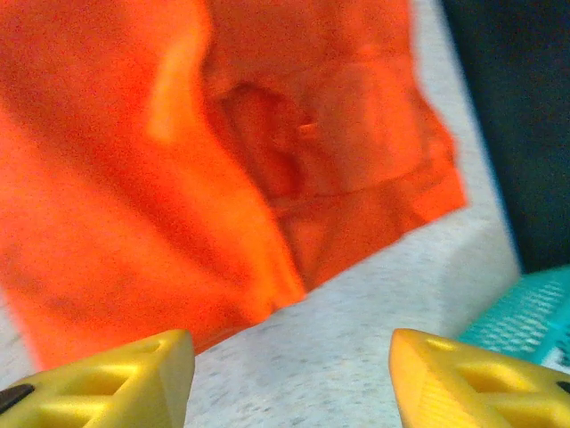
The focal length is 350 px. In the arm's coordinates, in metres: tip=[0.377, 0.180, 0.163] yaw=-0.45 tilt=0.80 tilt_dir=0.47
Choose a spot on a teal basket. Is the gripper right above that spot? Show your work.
Teal basket: pixel (527, 325)
Going straight down, the gripper lands at: (171, 305)
Offset right in the image ≈ 0.279 m
Offset up in the image ≈ -0.028 m
Image right, in the arm's axes = (cos(yaw), sin(yaw)) = (cos(-0.45), sin(-0.45)) = (0.900, -0.435)
Image up, in the arm's axes = (-sin(yaw), cos(yaw)) = (0.435, 0.900)
Move = offset right × image right + offset up × image up = 0.279 × (0.900, -0.435) + (-0.028) × (0.435, 0.900) = (0.239, -0.147) m
New position = tip + move = (0.377, 0.180) + (0.239, -0.147) = (0.616, 0.033) m
Length of the move = √(0.239² + (-0.147)²) = 0.281 m
Lined up (within 0.02 m)? 0.281 ≥ 0.02, so no
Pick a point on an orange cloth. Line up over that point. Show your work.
Orange cloth: pixel (207, 158)
Going straight down, the gripper lands at: (171, 305)
Offset right in the image ≈ 0.012 m
Offset up in the image ≈ 0.087 m
Image right, in the arm's axes = (cos(yaw), sin(yaw)) = (cos(-0.45), sin(-0.45)) = (0.900, -0.435)
Image up, in the arm's axes = (-sin(yaw), cos(yaw)) = (0.435, 0.900)
Move = offset right × image right + offset up × image up = 0.012 × (0.900, -0.435) + 0.087 × (0.435, 0.900) = (0.049, 0.073) m
New position = tip + move = (0.377, 0.180) + (0.049, 0.073) = (0.426, 0.253) m
Length of the move = √(0.049² + 0.073²) = 0.088 m
Lined up to begin with (within 0.02 m)? 0.088 ≥ 0.02, so no
